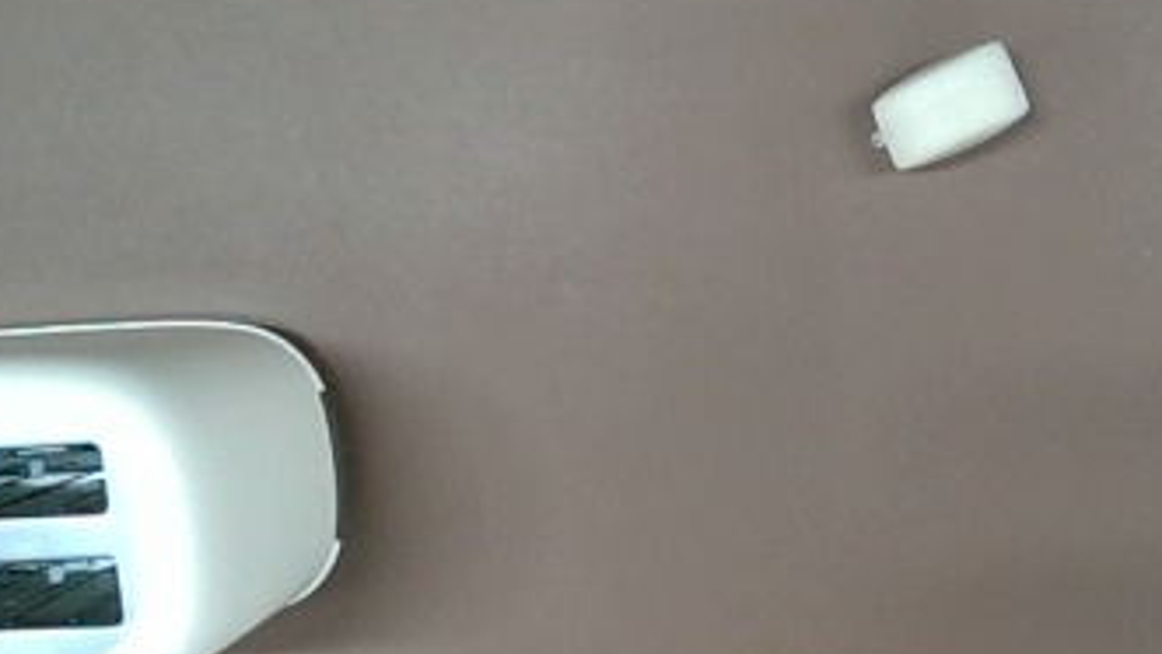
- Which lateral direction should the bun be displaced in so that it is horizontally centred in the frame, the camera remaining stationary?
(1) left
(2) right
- (1)
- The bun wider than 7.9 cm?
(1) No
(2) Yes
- (1)
